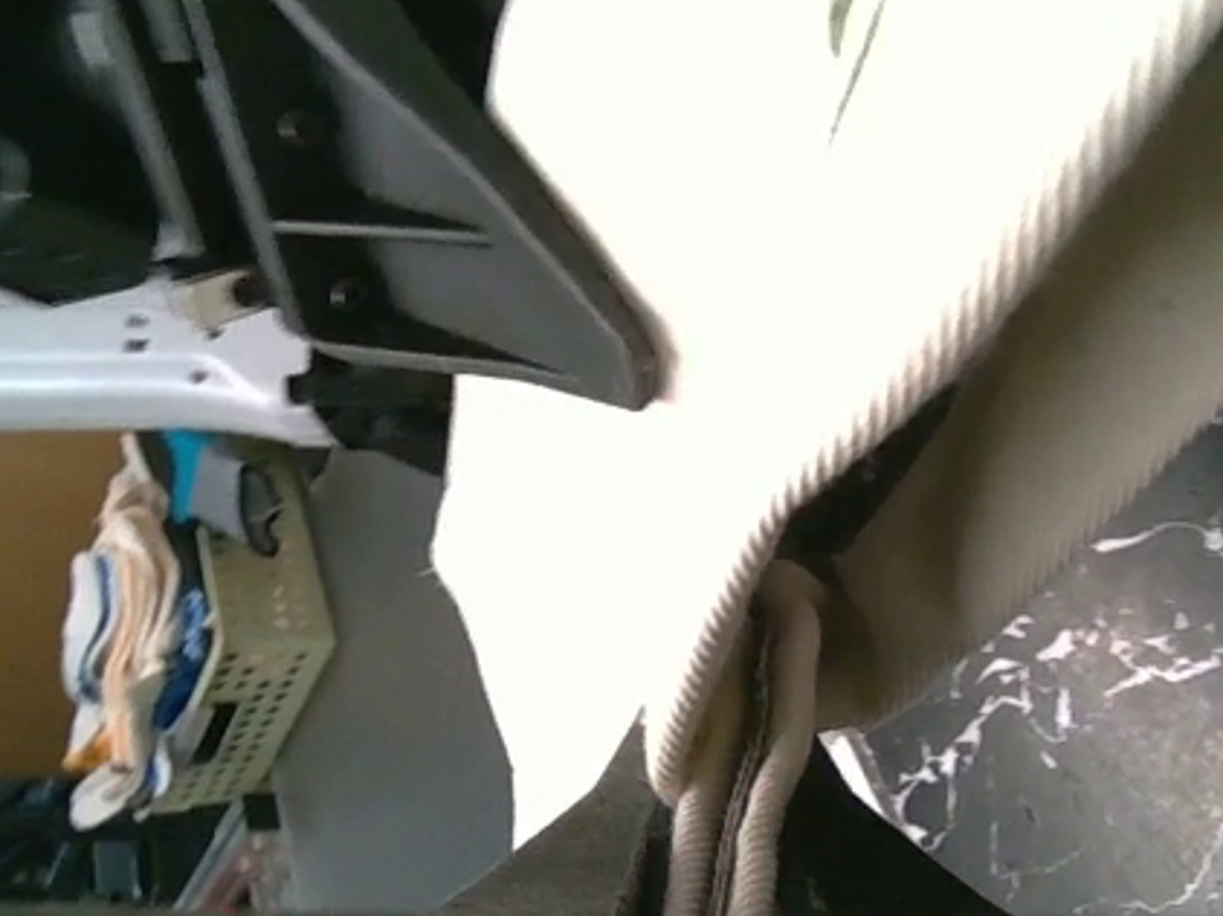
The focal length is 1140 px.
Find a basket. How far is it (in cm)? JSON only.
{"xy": [273, 633], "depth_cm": 76.0}
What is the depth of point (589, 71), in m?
0.160
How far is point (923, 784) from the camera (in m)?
0.399
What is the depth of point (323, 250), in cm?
20.2
